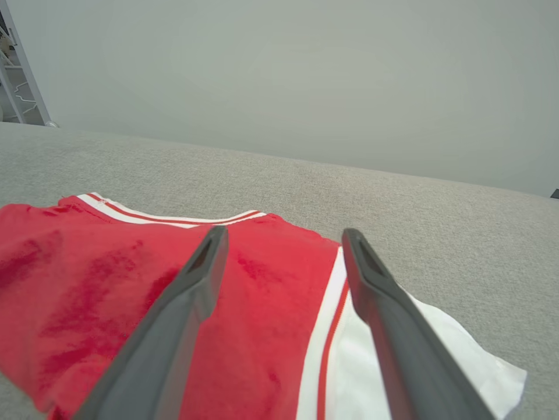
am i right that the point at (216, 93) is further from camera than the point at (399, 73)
yes
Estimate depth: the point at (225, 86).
The point at (225, 86) has a depth from the camera of 20.1 in.
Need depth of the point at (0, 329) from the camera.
The distance between the lens and the point at (0, 329) is 5.8 in.
